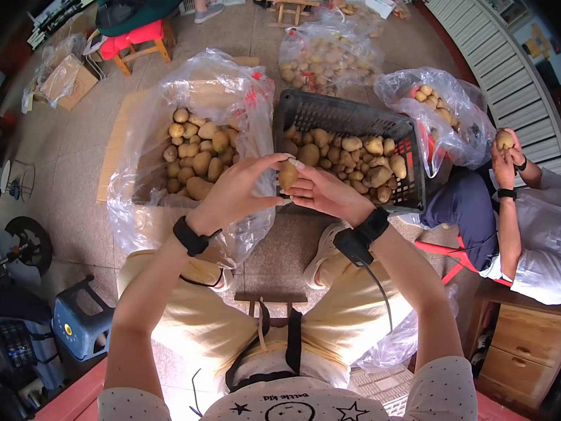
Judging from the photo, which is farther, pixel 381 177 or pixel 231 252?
pixel 381 177

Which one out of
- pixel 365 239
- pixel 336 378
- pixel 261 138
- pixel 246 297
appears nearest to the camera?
pixel 365 239

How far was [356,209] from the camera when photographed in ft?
1.07

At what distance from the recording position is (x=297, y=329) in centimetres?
45.6

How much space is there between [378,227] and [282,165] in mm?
178

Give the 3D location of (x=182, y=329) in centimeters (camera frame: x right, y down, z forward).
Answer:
(-17.5, 20.9, 31.3)

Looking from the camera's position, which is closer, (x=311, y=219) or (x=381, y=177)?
(x=381, y=177)

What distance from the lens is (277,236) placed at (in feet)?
2.64

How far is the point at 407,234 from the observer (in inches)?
34.38

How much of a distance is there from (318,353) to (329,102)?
2.255ft

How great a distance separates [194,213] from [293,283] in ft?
1.98

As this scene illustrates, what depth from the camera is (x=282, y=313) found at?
0.77 m

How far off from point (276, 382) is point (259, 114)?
1.895ft

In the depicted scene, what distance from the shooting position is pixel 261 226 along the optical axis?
47.6 cm

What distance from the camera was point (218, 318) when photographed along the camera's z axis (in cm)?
38.7

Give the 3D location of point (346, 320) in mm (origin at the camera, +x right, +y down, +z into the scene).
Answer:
(138, 228, 396)

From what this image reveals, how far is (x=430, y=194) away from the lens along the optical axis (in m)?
0.96

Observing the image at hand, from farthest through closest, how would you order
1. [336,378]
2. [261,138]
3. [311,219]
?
1. [311,219]
2. [261,138]
3. [336,378]

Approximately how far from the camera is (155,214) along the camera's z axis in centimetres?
45.1

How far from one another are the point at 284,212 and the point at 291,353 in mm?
532

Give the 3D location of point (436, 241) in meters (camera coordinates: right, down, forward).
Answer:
(0.801, 0.145, 0.891)

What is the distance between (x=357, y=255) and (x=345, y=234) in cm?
3.9

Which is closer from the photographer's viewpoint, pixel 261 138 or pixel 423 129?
pixel 261 138
